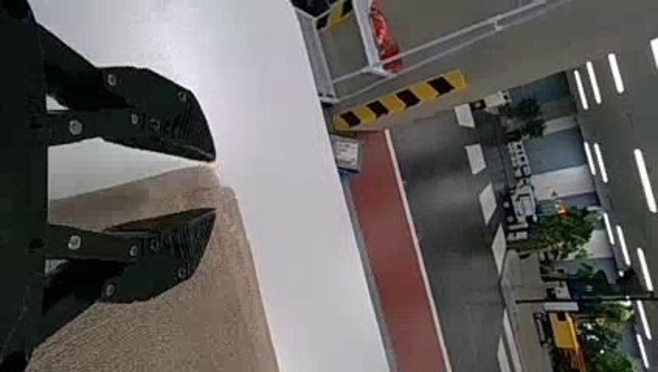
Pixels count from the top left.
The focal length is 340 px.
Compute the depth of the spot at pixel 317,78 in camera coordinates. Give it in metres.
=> approx. 1.958m
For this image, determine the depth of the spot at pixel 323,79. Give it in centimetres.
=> approx. 200.0cm
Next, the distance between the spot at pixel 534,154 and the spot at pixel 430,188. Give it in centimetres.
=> approx. 1052.9cm
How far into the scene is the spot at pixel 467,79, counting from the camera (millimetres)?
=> approx. 1733mm
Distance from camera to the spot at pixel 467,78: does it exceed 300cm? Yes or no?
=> no
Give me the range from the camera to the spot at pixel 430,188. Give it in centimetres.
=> approx. 372.9cm
